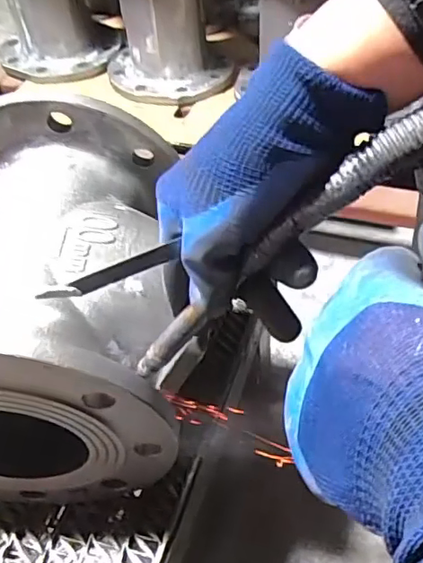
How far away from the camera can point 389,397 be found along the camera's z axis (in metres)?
0.167

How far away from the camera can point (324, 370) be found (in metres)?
0.193

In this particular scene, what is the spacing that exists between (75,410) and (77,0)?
849 millimetres

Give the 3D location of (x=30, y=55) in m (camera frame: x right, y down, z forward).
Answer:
(-0.304, -0.383, 1.009)

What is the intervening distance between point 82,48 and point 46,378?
2.746 ft

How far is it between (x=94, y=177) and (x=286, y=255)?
0.219 m

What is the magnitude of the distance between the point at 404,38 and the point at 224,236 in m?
0.116

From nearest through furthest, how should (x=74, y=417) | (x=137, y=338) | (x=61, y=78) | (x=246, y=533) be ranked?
(x=74, y=417), (x=137, y=338), (x=246, y=533), (x=61, y=78)

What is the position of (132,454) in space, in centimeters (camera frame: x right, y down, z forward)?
(-5.3, 11.7, 38.1)

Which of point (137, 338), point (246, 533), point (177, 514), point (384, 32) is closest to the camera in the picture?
point (384, 32)

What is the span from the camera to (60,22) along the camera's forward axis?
3.177 ft

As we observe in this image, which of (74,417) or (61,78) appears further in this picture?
(61,78)

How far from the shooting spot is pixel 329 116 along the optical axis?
264 mm

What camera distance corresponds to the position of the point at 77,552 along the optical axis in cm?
42.9

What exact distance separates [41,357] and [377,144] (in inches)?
7.82

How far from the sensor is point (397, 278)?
19.2 cm

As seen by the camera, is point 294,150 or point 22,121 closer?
point 294,150

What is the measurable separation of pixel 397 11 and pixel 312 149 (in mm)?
65

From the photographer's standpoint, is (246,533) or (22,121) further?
(246,533)

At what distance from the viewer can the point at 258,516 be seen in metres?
0.600

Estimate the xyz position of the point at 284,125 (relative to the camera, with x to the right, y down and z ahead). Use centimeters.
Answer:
(3.3, -6.9, 25.1)

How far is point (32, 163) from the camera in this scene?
47.5cm

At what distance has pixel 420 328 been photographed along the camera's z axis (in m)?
0.169
